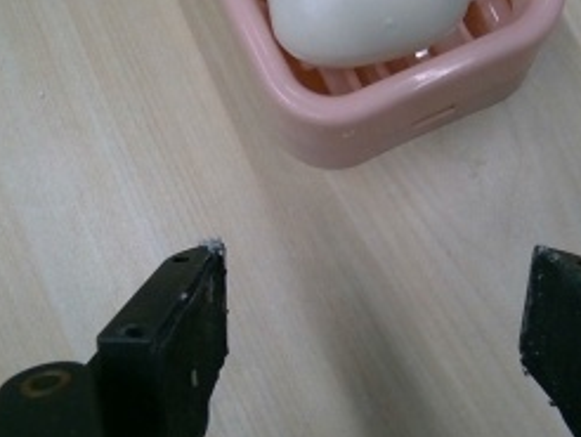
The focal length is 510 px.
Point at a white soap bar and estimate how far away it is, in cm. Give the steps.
Pixel: (362, 10)
Edges: (270, 11), (464, 11)
Apparent size = 464 - 270 = 194 px
True size ≈ 4.7 cm
Distance = focal length · true size / apparent size = 510 · 4.7 / 194 = 12.4 cm
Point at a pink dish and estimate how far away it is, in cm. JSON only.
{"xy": [346, 114], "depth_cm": 12.6}
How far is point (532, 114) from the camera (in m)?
0.158
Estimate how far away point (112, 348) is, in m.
0.067
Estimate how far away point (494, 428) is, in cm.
14.7
